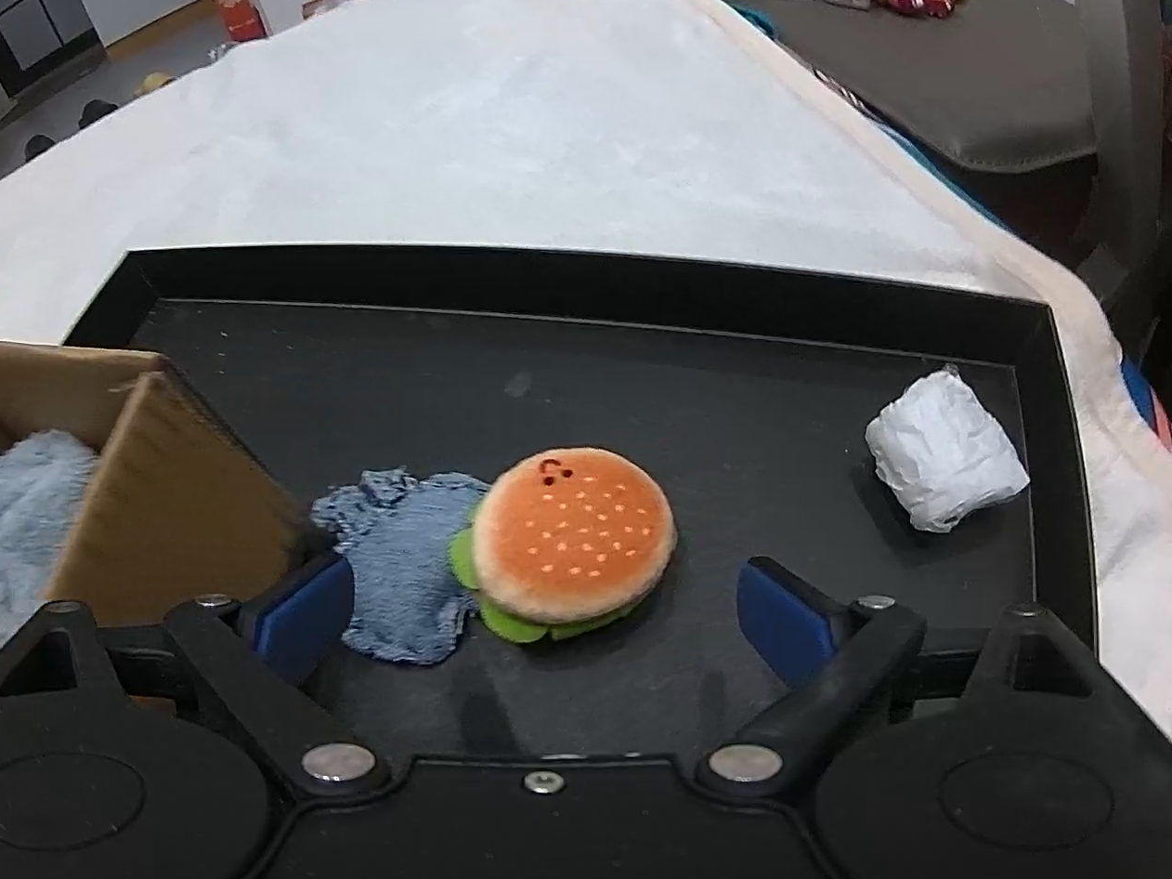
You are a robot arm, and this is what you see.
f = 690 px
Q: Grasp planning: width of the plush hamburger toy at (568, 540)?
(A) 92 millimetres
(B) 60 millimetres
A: (B)
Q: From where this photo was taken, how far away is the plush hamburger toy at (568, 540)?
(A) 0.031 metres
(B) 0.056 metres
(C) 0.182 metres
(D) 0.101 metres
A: (C)
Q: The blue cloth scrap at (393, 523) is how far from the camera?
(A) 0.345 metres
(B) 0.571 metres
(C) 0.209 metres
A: (C)
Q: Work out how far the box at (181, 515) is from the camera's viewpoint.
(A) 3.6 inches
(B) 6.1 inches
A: (B)
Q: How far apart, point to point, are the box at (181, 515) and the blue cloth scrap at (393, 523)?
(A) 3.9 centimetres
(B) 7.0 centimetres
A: (B)
